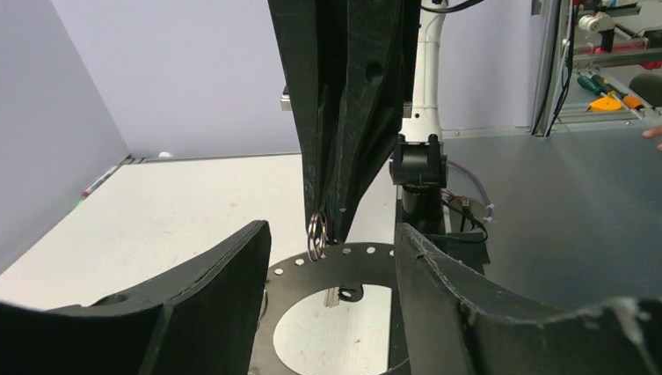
Looking through the camera, pixel column 98, row 27 is about 87 cm away.
Pixel column 473, row 165 sits 73 cm from the camera.
Pixel column 255, row 270 has a depth from the camera of 12 cm.
The depth of pixel column 564, row 155 is 71 cm.
The estimated depth of pixel column 509, row 114 from the camera is 82 cm.
